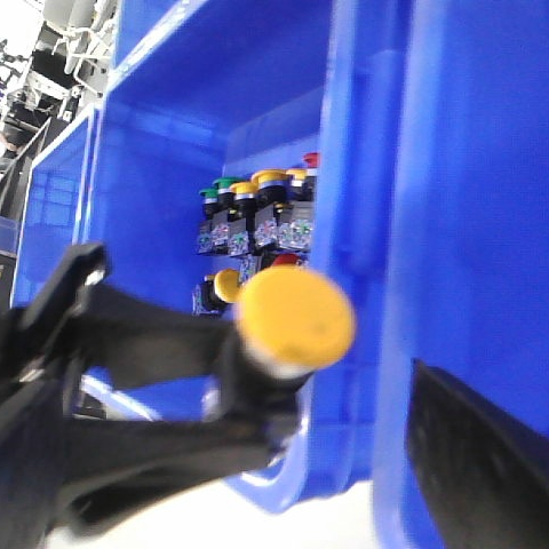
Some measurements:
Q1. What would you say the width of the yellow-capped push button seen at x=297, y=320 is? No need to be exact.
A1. I'd put it at 4 cm.

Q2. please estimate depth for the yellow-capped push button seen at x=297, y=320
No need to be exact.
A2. Somewhere near 17 cm.

